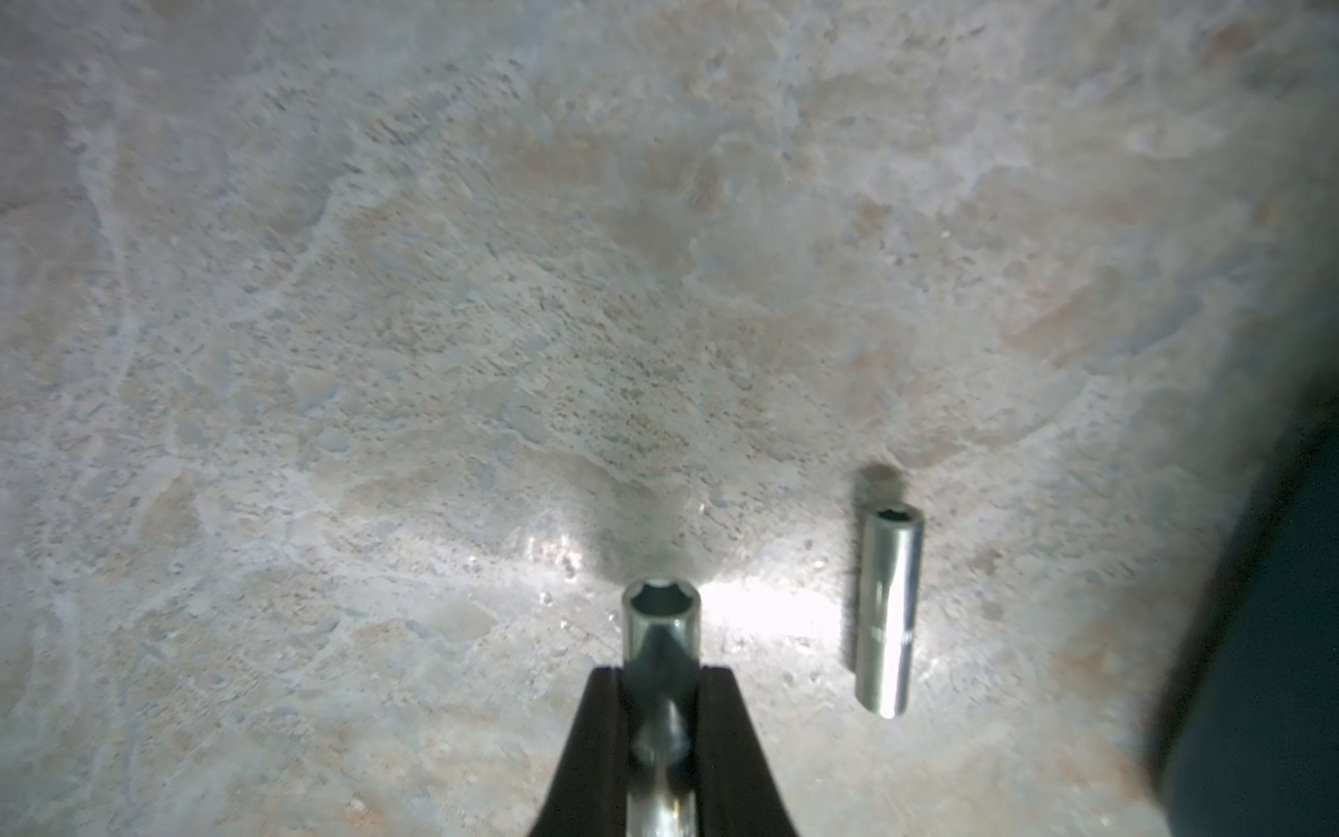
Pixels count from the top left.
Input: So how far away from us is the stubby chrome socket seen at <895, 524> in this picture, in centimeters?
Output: The depth is 9.8 cm.
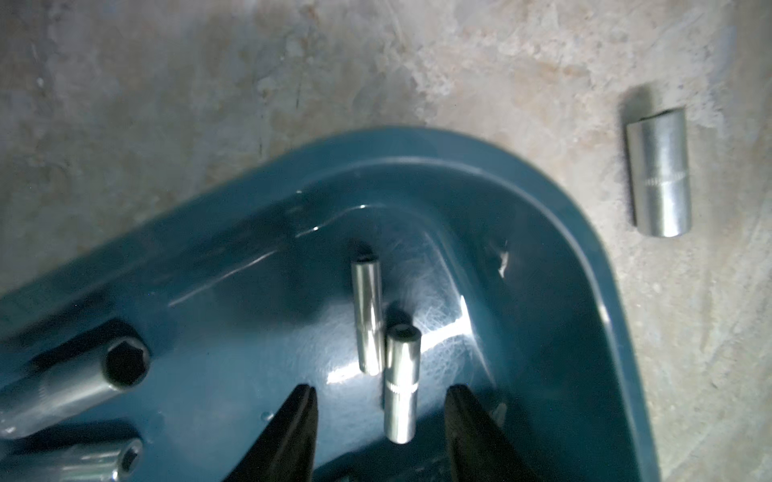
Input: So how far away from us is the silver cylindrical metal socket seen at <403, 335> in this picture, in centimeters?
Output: The depth is 11.9 cm.
